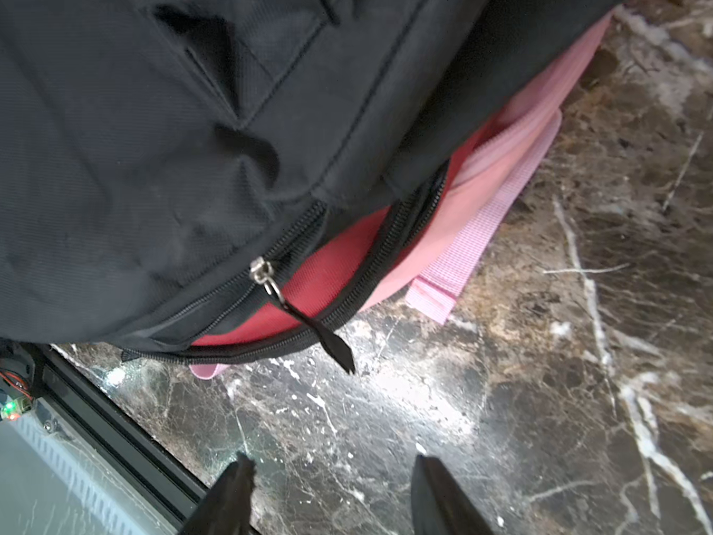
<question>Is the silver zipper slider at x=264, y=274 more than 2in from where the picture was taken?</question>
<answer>Yes.</answer>
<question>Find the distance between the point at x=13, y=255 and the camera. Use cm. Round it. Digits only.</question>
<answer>14</answer>
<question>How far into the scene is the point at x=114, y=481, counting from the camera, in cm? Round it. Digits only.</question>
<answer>33</answer>
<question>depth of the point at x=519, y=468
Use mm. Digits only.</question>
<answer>205</answer>
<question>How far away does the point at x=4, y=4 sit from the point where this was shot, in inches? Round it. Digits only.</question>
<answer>6</answer>
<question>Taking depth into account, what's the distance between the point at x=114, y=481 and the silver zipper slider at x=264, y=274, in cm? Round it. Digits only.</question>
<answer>36</answer>
